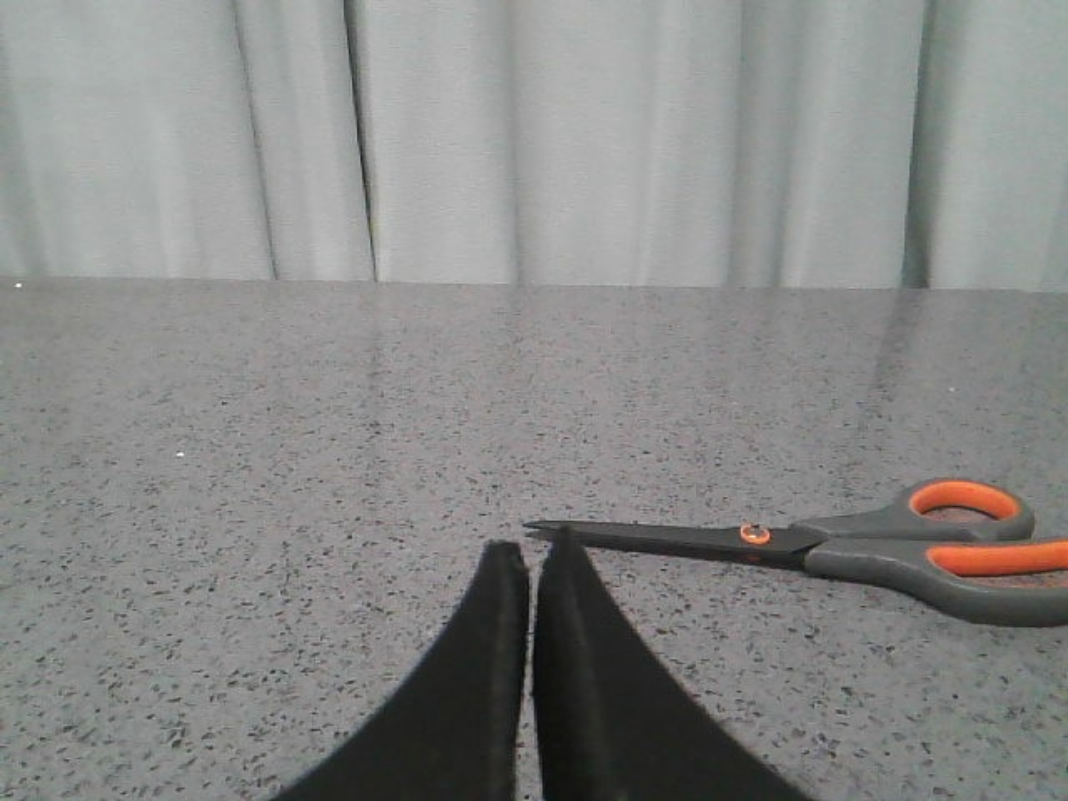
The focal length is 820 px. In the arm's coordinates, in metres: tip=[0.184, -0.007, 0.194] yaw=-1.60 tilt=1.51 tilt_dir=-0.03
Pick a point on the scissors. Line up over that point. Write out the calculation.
Scissors: pixel (947, 533)
Where the gripper would land: below the picture
Offset right in the picture ≈ 0.155 m
Offset up in the picture ≈ 0.153 m
Picture right, in the arm's axes = (cos(yaw), sin(yaw)) = (cos(-1.60), sin(-1.60)) = (-0.029, -1.000)
Picture up, in the arm's axes = (-sin(yaw), cos(yaw)) = (1.000, -0.029)
Move = offset right * picture right + offset up * picture up = 0.155 * (-0.029, -1.000) + 0.153 * (1.000, -0.029) = (0.149, -0.159) m
Target = tip + move = (0.184, -0.007) + (0.149, -0.159) = (0.333, -0.166) m
Distance to move = sqrt(0.149^2 + (-0.159)^2) = 0.218 m
Lined up already (within 0.02 m)? 0.218 >= 0.02, so no
